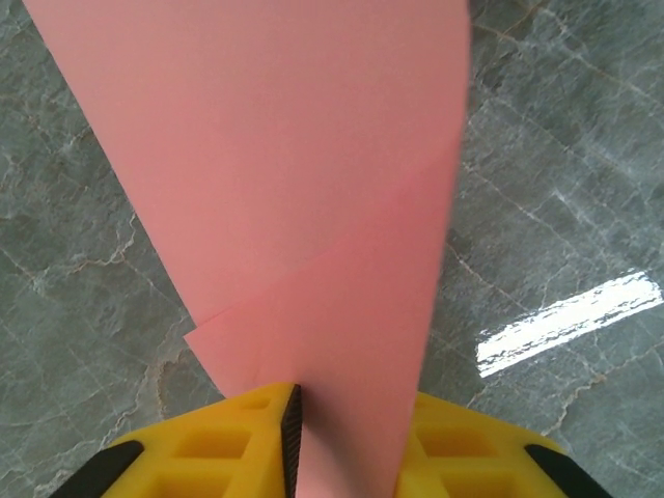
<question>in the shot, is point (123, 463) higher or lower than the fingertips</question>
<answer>lower</answer>
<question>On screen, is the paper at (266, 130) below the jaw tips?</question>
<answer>no</answer>
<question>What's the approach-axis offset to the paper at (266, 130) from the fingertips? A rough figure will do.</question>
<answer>approximately 3 cm</answer>
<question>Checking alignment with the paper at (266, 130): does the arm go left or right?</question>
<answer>left</answer>
